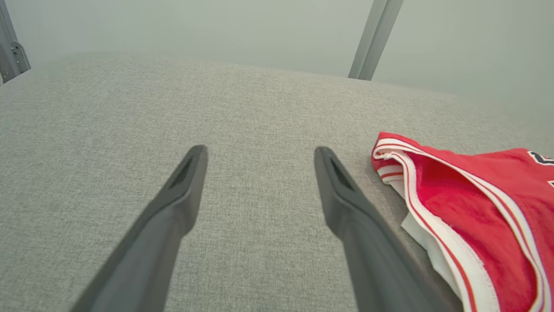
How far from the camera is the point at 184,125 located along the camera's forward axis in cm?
27.0

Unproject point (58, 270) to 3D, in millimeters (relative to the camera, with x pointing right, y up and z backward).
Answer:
(-137, -73, -153)

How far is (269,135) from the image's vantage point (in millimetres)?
280

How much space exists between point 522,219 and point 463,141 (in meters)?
0.16

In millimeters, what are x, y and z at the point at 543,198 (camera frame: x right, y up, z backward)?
(197, -31, -207)

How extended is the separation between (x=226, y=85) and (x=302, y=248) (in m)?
0.24

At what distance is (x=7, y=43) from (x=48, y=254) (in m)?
0.90

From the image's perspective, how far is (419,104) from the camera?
0.41 metres

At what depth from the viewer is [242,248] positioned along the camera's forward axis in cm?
18.7

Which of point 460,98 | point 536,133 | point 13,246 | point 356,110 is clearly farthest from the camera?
point 460,98

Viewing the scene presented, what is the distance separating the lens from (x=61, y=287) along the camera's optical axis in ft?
0.49

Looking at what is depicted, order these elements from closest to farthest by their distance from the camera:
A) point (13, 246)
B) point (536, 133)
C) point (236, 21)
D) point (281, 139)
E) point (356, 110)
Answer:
point (13, 246), point (281, 139), point (356, 110), point (536, 133), point (236, 21)

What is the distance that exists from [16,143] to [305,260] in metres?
0.28

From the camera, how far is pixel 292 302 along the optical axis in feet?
0.56

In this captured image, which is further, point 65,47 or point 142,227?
point 65,47

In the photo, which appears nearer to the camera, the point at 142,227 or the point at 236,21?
the point at 142,227

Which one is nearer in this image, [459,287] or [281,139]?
[459,287]

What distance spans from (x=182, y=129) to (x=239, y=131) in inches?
2.34

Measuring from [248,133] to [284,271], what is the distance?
14.3cm

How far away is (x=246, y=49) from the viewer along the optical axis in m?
0.72

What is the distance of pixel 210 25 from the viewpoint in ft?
2.20

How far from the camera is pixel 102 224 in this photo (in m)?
0.18

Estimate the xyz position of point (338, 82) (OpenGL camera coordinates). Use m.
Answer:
(0.100, 0.121, -0.437)
